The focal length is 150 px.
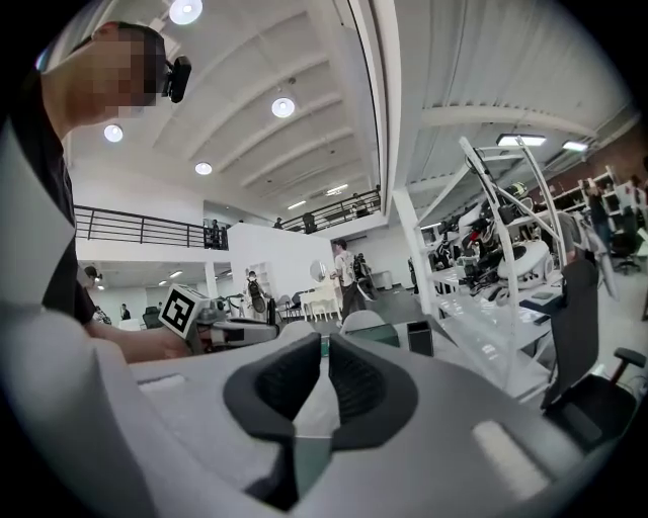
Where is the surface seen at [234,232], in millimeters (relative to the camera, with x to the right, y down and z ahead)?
(-3511, -1016, 5397)

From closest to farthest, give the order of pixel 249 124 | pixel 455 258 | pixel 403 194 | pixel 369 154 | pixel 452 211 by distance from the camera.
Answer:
pixel 452 211 < pixel 455 258 < pixel 403 194 < pixel 249 124 < pixel 369 154

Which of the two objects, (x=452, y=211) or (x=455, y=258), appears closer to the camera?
(x=452, y=211)

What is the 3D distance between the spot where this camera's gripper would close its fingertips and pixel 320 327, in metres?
3.591

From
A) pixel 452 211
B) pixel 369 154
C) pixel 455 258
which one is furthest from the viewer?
pixel 369 154

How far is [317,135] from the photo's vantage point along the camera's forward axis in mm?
4998

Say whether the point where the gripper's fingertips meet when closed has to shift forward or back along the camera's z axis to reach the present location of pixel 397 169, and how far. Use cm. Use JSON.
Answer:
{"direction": "forward", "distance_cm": 188.3}

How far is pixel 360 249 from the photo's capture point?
623.3cm

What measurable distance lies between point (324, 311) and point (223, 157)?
6.830 m

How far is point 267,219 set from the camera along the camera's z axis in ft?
25.364

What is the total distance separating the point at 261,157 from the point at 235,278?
5055 mm

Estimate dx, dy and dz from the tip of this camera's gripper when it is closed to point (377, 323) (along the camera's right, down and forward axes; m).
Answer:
(0.402, 0.437, 0.958)

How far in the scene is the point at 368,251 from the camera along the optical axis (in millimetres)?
6154

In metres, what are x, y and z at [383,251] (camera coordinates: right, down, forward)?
(2.388, -0.280, 5.991)

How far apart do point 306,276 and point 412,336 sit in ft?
13.102

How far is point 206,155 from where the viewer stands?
4.331m

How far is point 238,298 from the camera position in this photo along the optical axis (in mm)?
4761

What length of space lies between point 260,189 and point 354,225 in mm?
5275

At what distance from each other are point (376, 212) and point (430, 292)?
360.8 cm

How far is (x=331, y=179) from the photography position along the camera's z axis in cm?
773.0

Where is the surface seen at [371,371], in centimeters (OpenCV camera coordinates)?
(2.2, 5.5, 6.2)

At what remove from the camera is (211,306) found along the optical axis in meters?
0.230

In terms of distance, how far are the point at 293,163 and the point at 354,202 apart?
331.4cm

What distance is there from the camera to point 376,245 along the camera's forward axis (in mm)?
6068

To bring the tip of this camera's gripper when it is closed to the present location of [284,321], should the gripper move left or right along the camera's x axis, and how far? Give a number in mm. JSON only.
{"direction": "left", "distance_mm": 1199}

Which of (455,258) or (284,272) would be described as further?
(284,272)

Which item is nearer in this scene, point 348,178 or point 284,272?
point 284,272
